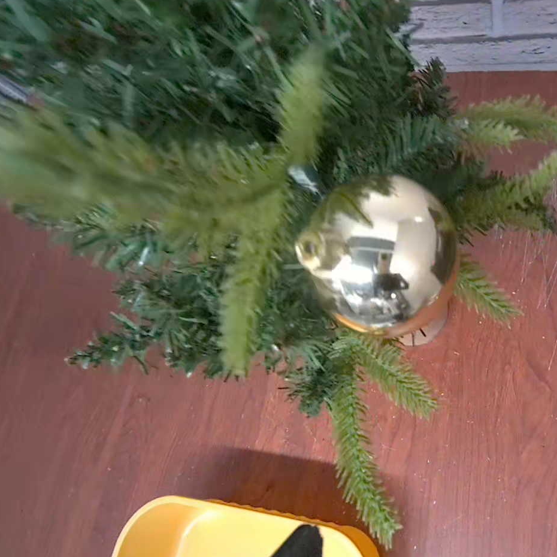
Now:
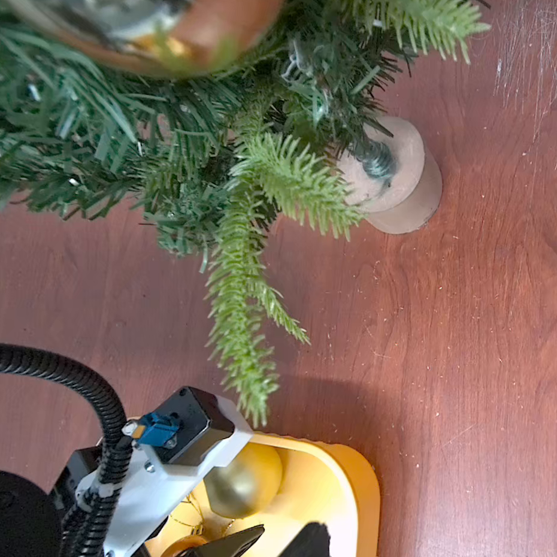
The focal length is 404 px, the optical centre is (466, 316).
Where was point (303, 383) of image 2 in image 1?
[317, 466]
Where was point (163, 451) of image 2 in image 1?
moved
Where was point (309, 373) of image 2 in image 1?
[323, 458]
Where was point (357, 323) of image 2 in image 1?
[369, 418]
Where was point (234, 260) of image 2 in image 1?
[346, 427]
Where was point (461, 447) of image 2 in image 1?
[453, 532]
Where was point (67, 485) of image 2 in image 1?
moved
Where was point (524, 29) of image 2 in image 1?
hidden
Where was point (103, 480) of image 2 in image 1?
moved
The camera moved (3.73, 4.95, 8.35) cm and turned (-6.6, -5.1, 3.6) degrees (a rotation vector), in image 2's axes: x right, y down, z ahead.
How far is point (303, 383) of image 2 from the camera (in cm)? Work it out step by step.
Same point in image 1: (317, 466)
Lens distortion: small, but non-square pixels can throw off triangulation
Estimated depth ≈ 36.1 cm
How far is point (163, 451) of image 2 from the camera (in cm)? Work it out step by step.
Same point in image 1: it moved, so can't triangulate
Estimated depth ≈ 22.6 cm
